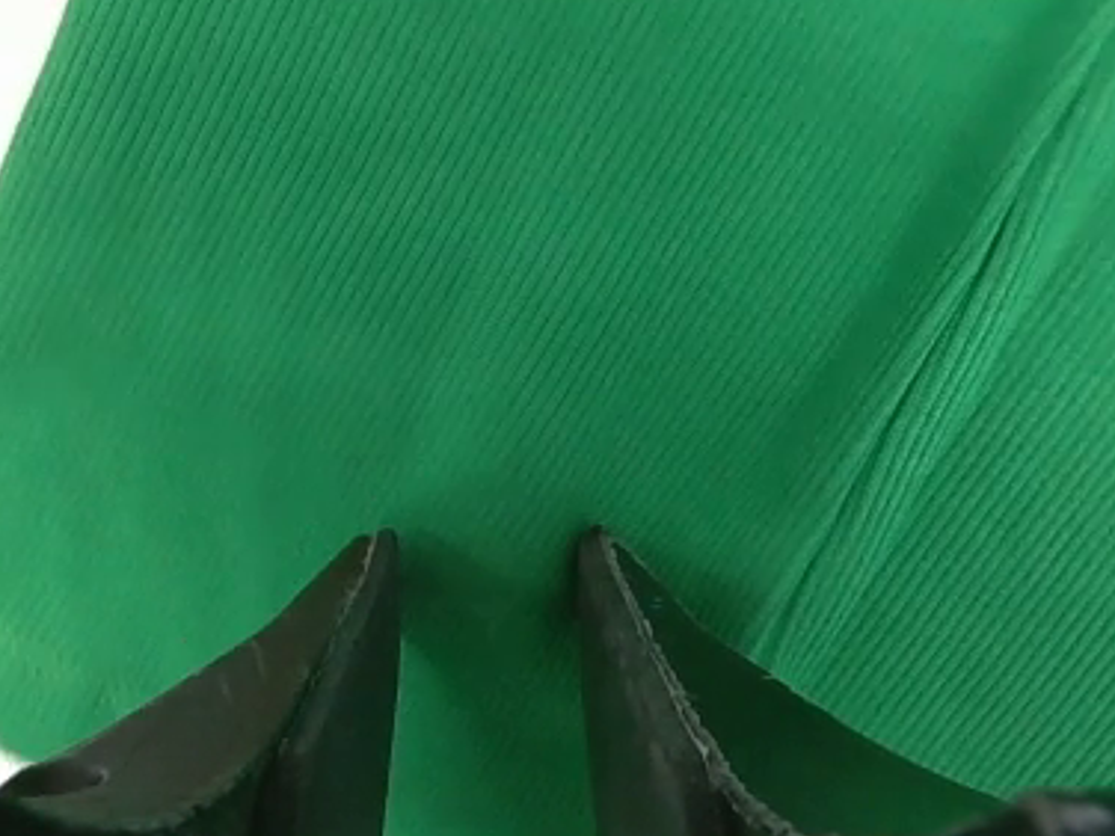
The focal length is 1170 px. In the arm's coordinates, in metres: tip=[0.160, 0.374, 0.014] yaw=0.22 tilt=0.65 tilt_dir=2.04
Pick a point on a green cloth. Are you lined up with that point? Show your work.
Green cloth: at (816, 140)
Spot straight below the gripper: (484, 564)
Gap right in the image ≈ 0.037 m
Gap up in the image ≈ 0.053 m
Image right, in the arm's axes = (cos(yaw), sin(yaw)) = (cos(0.22), sin(0.22)) = (0.976, 0.218)
Image up, in the arm's axes = (-sin(yaw), cos(yaw)) = (-0.218, 0.976)
Move = gap right × image right + gap up × image up = 0.037 × (0.976, 0.218) + 0.053 × (-0.218, 0.976) = (0.025, 0.060) m
Target = tip + move = (0.160, 0.374) + (0.025, 0.060) = (0.185, 0.434) m
Distance to move = √(0.025² + 0.060²) = 0.065 m
Lined up (within 0.02 m)? 0.065 ≥ 0.02, so no
